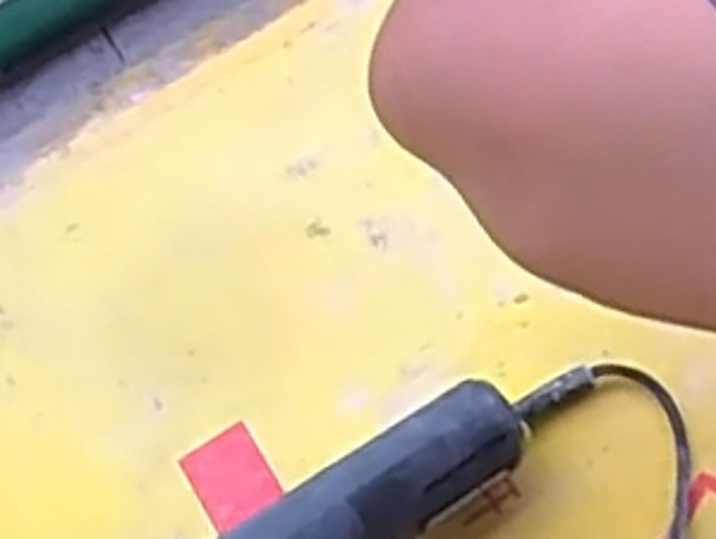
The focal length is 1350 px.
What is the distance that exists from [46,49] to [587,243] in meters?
0.503

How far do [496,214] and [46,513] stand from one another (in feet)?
1.254

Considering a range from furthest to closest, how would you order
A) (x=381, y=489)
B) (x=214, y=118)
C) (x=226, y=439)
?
(x=214, y=118)
(x=226, y=439)
(x=381, y=489)

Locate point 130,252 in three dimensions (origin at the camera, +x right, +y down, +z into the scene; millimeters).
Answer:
(-140, -11, 843)

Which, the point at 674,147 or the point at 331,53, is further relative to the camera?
the point at 331,53

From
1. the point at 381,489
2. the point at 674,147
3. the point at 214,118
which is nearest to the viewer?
the point at 674,147

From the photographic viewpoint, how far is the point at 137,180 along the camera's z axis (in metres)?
0.859

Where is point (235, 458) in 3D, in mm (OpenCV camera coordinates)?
(-70, 108, 788)

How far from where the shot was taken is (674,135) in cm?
47.8

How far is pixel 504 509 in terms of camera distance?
29.60 inches

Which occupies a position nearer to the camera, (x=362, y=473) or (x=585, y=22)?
(x=585, y=22)

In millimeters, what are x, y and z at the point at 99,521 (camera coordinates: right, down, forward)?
(-146, 142, 784)

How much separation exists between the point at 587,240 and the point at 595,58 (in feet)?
0.235

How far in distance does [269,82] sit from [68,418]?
24.7 cm

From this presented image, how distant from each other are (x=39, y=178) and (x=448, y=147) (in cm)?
40.9

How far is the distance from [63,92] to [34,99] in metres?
0.019

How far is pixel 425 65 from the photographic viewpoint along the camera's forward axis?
53.6 centimetres

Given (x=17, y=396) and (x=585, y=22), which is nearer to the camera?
(x=585, y=22)

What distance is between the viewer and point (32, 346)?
2.714 ft

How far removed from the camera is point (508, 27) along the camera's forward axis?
1.670ft

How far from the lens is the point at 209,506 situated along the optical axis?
0.775 m

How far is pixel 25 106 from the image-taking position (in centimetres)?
88.9

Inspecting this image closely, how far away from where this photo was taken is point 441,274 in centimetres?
81.8
